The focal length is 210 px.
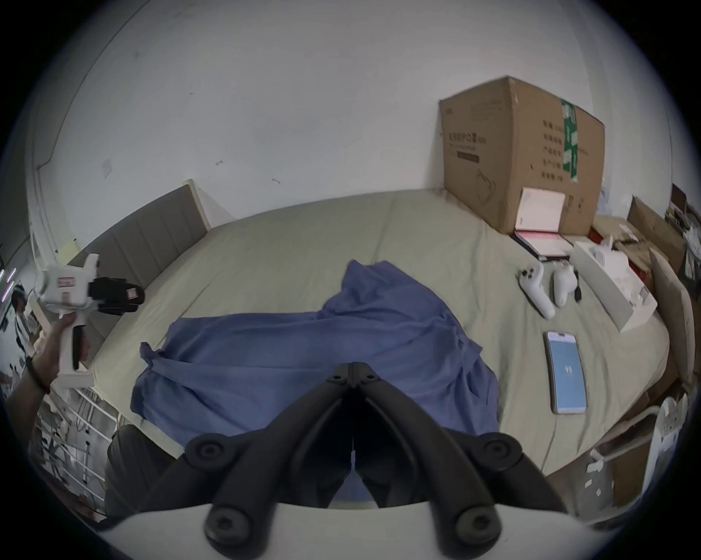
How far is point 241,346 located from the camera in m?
0.336

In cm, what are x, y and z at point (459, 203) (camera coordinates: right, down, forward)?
(46.7, -32.8, 76.8)

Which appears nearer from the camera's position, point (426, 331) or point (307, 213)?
point (426, 331)

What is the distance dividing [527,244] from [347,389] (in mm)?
645

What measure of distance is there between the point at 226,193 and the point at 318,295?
1.102 m

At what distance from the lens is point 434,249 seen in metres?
0.498

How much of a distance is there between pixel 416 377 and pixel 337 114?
3.657ft

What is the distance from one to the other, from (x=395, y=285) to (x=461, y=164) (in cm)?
72.1

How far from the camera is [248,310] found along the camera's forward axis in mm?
418

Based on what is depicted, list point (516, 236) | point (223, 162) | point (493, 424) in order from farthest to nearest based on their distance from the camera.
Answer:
point (223, 162), point (516, 236), point (493, 424)

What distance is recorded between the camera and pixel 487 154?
50.8cm

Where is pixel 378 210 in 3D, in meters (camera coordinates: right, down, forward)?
(0.110, -0.274, 0.784)

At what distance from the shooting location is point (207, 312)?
43.7 centimetres

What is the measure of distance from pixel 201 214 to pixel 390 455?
4.971 ft

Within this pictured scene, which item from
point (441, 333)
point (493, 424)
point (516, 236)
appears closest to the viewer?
point (493, 424)

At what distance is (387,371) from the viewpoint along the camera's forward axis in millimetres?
260

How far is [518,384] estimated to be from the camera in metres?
0.202

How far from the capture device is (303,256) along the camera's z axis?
22.59 inches

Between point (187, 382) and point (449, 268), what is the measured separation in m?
0.581

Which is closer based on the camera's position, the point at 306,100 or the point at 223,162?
the point at 306,100

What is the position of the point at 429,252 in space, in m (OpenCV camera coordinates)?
(0.198, -0.070, 0.489)

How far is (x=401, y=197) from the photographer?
0.905 metres

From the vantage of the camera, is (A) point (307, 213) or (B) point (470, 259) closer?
(B) point (470, 259)
